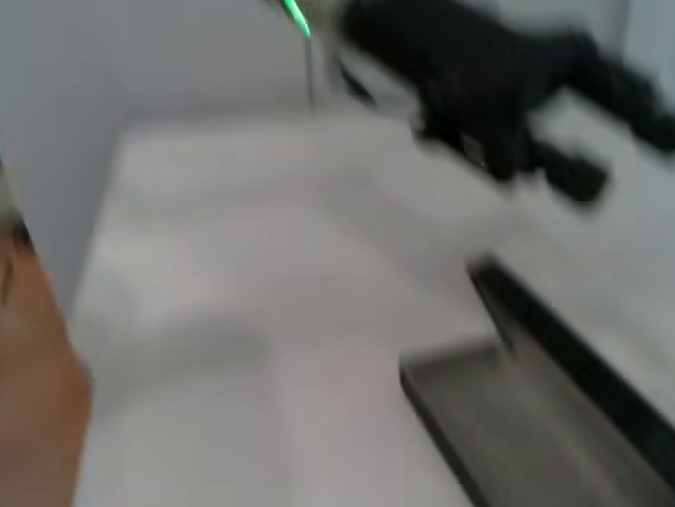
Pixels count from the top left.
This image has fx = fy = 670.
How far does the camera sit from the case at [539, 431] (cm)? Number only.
35.4
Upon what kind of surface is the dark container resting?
A plain white tabletop-like surface.
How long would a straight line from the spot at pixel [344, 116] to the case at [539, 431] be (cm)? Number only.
51.5
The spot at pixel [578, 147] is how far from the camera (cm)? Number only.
68.5
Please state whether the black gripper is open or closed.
The gripper appears to be open, with its fingers spread apart.
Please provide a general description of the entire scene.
The blurry image shows a black robotic gripper with a green light near it, above a pale surface. A dark, shallow container with a raised side or lid is at the lower right, and a brown object is partly visible at the left edge.
